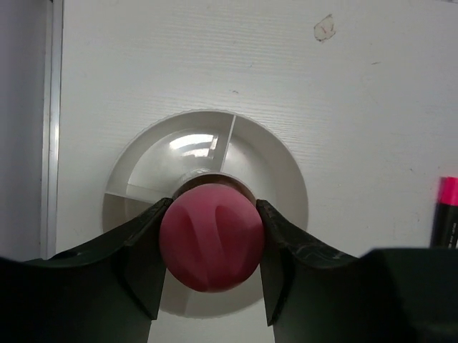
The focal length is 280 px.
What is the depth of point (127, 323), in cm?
8.4
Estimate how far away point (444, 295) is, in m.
0.03
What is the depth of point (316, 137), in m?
0.31
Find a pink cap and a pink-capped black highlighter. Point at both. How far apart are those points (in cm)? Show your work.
Pink cap: pixel (449, 192), depth ≈ 32.6 cm
Pink-capped black highlighter: pixel (446, 221), depth ≈ 32.2 cm
Difference in the image plane ≈ 3.4 cm
Depth difference = 32.6 − 32.2 = 0.4 cm
Total distance = √(difference in the image plane² + depth difference²) = √(3.4² + 0.4²) = 3.4 cm
